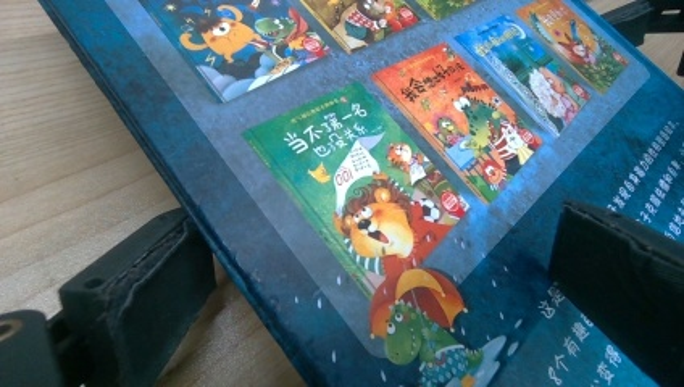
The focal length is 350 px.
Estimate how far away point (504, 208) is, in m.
0.10
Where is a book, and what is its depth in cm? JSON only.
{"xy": [463, 118], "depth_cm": 11.2}
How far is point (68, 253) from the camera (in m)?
0.10
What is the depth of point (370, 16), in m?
0.12
